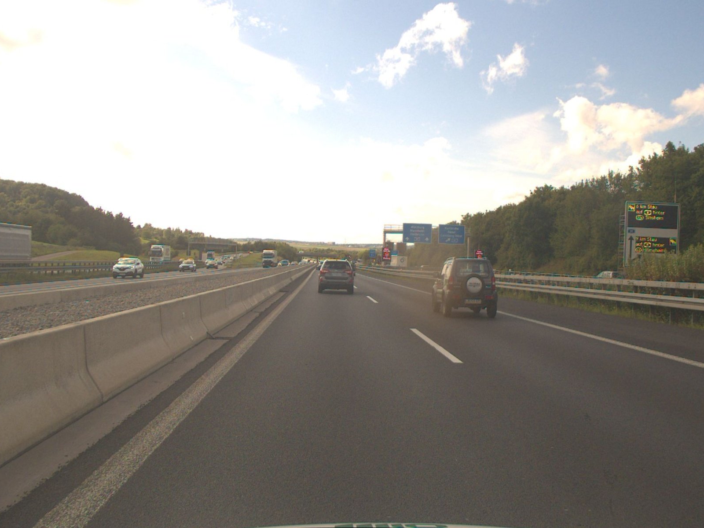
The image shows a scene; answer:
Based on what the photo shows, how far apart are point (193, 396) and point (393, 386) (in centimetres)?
249

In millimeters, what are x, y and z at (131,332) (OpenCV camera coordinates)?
(-2914, 868, 9417)

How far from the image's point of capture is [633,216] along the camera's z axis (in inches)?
2434

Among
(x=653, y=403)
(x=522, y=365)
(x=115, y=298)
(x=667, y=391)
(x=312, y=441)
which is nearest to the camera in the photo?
(x=312, y=441)

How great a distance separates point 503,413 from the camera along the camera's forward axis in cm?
746

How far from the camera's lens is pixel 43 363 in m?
6.53

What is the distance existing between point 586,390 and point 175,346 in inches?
253

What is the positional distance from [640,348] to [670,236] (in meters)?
55.4

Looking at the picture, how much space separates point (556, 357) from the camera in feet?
39.7

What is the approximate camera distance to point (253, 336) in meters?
14.9

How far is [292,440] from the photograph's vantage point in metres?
6.17

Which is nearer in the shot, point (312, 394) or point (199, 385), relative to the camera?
point (312, 394)

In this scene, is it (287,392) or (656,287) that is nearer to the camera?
(287,392)

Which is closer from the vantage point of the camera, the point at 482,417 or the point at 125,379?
the point at 482,417

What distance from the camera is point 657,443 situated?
20.5 feet

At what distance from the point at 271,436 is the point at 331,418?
2.74 ft

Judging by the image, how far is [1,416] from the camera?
18.4 feet

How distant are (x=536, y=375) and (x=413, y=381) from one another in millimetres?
1863

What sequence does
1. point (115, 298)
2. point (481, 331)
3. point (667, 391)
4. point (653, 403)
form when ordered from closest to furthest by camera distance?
point (653, 403) < point (667, 391) < point (115, 298) < point (481, 331)

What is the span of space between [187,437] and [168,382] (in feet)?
10.4

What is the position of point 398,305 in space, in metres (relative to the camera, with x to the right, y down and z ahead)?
(1.80, 1.52, 27.28)

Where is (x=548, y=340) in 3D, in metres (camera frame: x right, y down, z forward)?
(4.11, 1.53, 14.87)

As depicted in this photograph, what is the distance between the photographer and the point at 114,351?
864 cm
